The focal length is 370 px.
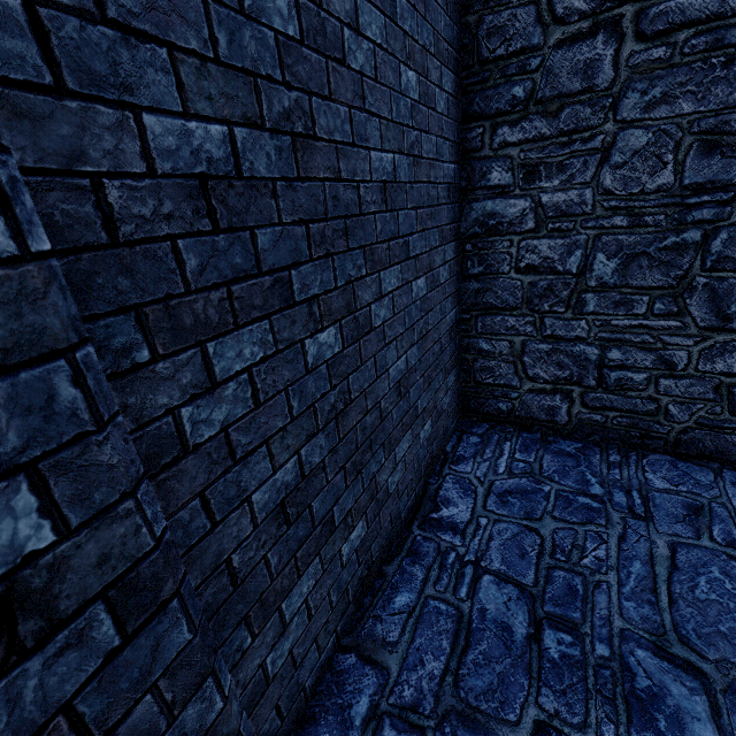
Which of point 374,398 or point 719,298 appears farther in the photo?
point 719,298

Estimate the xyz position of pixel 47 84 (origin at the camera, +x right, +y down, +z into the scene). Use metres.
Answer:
(-0.80, -0.71, 0.92)

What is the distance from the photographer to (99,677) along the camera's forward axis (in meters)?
0.89

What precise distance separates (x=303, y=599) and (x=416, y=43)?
388 cm

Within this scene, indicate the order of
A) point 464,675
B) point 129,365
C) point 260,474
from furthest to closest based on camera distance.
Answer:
point 464,675 → point 260,474 → point 129,365

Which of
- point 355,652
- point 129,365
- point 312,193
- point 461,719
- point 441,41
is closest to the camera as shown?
point 129,365

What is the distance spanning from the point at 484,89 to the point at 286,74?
2.89 m

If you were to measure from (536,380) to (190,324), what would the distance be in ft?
13.7

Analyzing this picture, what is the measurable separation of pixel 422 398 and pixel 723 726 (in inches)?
108

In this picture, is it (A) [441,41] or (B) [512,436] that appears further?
(B) [512,436]

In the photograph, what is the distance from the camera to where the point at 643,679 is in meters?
2.28

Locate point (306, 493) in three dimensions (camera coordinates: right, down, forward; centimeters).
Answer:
(-35, 71, 209)

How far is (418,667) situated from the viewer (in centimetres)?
246

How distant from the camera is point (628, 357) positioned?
12.9 feet

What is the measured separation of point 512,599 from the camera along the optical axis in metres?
2.81

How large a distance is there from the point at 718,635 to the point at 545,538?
3.76ft

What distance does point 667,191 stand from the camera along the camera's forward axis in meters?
3.29

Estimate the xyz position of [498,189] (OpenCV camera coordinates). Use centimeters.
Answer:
(138, -190, 390)

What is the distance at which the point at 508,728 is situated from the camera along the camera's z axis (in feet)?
7.00

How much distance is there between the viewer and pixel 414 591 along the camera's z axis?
295 centimetres

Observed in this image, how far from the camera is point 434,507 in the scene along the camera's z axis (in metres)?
3.75

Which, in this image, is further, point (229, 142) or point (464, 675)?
point (464, 675)

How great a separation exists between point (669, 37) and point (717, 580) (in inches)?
167
